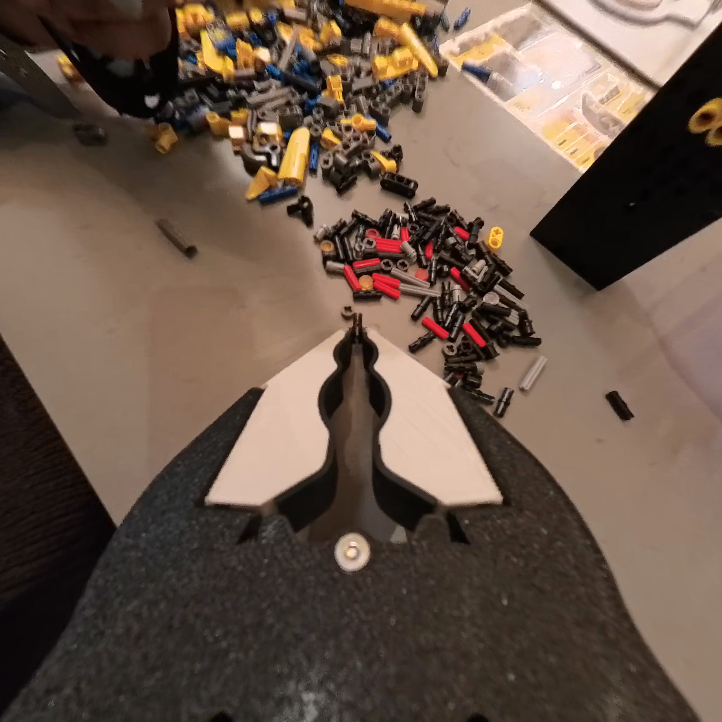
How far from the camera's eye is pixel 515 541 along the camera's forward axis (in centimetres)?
5.8

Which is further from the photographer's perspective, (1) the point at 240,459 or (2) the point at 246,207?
(2) the point at 246,207

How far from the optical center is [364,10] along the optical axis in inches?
9.33

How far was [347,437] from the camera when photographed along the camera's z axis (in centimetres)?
14.6

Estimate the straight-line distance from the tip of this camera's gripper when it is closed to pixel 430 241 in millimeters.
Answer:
76

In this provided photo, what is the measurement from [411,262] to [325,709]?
178 mm

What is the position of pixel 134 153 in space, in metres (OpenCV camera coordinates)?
(-0.136, -0.124, 0.182)

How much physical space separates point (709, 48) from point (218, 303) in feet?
0.715

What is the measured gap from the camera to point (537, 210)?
204 mm

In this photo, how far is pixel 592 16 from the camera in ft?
0.909

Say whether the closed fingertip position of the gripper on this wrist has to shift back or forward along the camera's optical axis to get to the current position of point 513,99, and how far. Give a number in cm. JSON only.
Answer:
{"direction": "forward", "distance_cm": 8.3}

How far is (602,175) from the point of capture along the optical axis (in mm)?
149

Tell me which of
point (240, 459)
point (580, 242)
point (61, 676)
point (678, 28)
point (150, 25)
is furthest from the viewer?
point (678, 28)

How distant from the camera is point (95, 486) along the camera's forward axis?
12.8 centimetres

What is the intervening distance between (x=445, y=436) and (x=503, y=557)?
2.9 centimetres

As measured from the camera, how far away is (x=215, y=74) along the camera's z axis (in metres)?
0.197

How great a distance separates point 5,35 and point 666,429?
400 millimetres

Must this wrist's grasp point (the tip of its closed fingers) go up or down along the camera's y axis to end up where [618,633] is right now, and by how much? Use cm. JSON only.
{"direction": "down", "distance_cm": 5.6}

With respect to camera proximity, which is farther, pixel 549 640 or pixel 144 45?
pixel 144 45

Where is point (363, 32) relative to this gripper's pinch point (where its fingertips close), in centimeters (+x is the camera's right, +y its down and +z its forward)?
(0.2, -24.1, 8.2)

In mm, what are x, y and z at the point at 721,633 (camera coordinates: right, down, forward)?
(162, 122, 136)

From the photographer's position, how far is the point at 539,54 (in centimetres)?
25.6

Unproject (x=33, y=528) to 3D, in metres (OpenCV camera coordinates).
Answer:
(-0.133, 0.068, 0.123)

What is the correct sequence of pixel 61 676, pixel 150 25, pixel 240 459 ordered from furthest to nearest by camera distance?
pixel 150 25 > pixel 240 459 > pixel 61 676

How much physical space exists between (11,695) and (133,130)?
0.914 ft

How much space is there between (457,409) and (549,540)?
37 millimetres
